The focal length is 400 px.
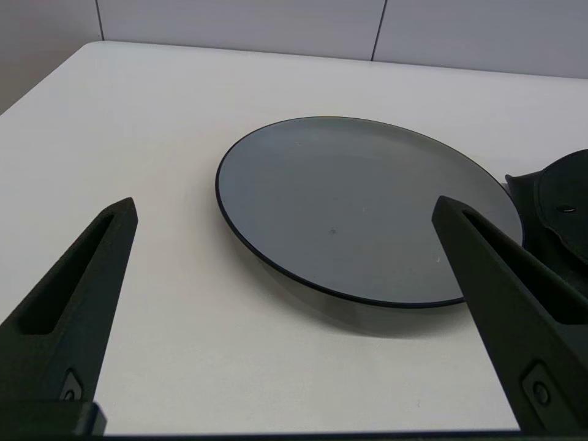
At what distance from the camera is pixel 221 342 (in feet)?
0.705

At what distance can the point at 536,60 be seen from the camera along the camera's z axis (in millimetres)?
617

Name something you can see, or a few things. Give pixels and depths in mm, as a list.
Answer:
- grey plate (352, 202): 319 mm
- case (586, 226): 281 mm

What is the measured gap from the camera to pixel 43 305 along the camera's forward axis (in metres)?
0.075

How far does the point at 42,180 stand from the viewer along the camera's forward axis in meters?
0.303

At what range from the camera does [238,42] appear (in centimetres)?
57.6

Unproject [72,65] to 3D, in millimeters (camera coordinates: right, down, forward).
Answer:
(-284, -198, 483)

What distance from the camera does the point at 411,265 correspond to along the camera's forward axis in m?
0.272

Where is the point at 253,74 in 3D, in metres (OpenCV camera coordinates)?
(-0.055, -0.193, 0.520)

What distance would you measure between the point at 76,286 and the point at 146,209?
0.219m

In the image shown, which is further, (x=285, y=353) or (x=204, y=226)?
(x=204, y=226)

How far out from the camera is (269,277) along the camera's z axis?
25.6 centimetres

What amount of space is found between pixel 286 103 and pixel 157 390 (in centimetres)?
35.4

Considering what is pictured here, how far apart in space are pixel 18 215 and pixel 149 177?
100 millimetres

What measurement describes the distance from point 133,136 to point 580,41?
632 millimetres

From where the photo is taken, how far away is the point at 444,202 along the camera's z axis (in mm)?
121

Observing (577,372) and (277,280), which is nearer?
(577,372)

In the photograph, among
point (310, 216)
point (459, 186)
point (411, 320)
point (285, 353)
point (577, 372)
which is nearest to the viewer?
point (577, 372)
